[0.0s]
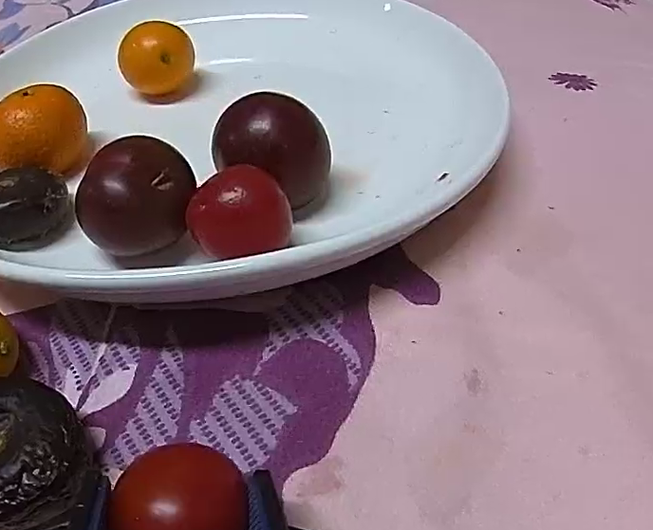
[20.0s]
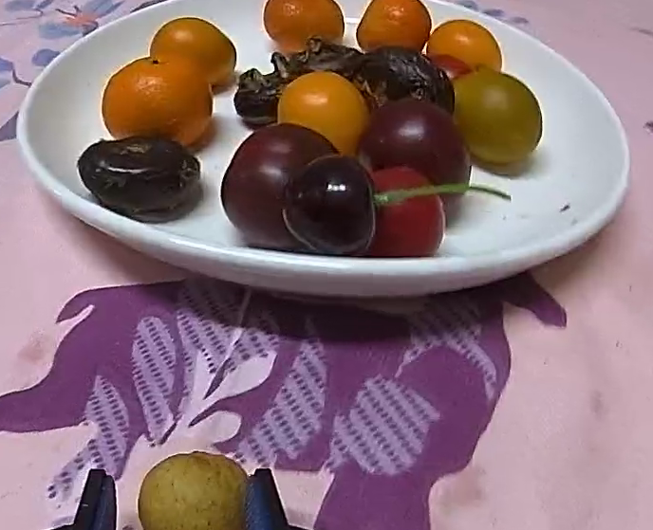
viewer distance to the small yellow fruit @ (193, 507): 116 millimetres
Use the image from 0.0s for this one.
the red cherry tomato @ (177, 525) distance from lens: 103 millimetres
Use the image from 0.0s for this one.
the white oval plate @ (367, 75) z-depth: 277 millimetres
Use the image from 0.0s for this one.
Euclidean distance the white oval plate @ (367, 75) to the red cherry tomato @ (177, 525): 231 millimetres
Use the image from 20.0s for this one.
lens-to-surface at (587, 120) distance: 241 millimetres
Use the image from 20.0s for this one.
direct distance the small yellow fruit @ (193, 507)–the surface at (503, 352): 103 millimetres
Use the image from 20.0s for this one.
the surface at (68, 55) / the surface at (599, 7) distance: 428 millimetres
